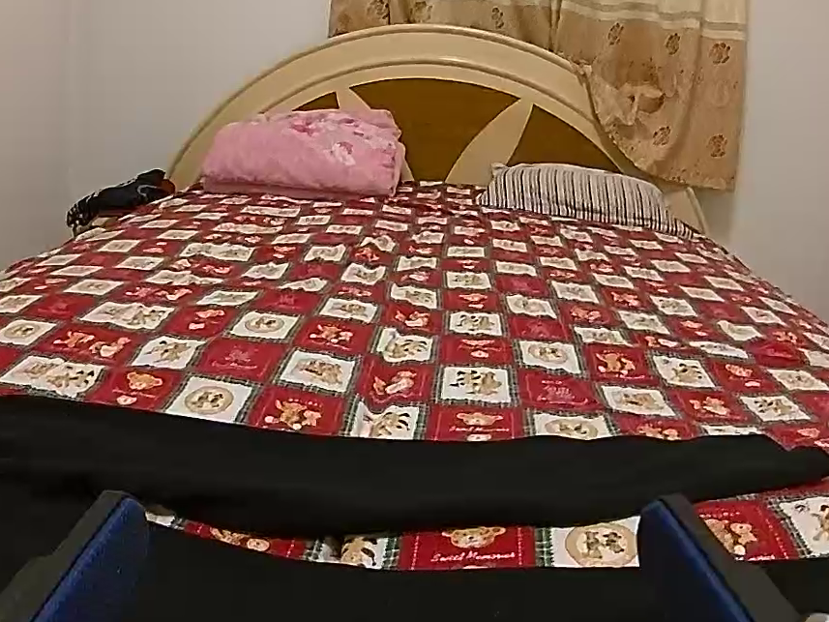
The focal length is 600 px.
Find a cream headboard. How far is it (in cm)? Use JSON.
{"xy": [472, 101], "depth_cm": 189.2}
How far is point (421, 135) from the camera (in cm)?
195.0
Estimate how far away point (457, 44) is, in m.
1.840
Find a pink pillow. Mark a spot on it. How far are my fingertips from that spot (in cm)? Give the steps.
Where the fingertips would meet: pixel (395, 487), depth: about 12.9 cm
Pink pillow: pixel (289, 153), depth: about 165.2 cm
Forward = object depth - fingertip depth = 165.2 - 12.9 = 152.3 cm
Right of the fingertips: about -29.2 cm
Down from the fingertips: about -52.8 cm
Total distance = sqrt(forward^2 + right^2 + down^2) = sqrt(152.3^2 + (-29.2)^2 + (-52.8)^2) = 163.8 cm
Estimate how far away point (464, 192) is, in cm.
181.2
